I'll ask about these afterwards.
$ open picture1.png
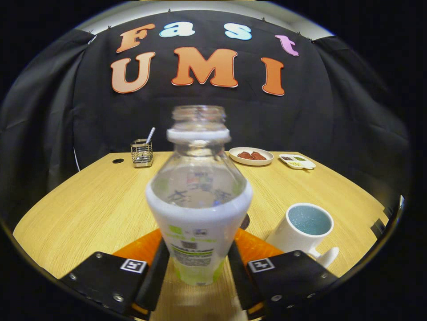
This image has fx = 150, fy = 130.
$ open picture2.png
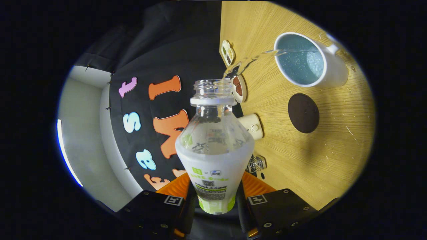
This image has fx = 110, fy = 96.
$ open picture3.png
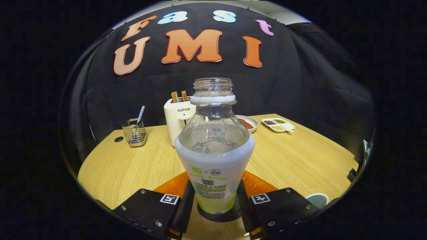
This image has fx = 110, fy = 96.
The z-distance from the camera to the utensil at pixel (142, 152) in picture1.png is 18.0 inches.
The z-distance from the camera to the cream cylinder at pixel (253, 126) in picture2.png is 16.3 inches.
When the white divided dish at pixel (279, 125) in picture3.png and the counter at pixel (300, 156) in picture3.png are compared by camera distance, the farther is the white divided dish.
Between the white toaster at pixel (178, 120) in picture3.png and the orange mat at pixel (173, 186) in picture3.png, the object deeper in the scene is the white toaster.
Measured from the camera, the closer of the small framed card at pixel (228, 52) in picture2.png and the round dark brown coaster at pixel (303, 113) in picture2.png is the round dark brown coaster.
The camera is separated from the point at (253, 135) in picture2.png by 16.4 inches.
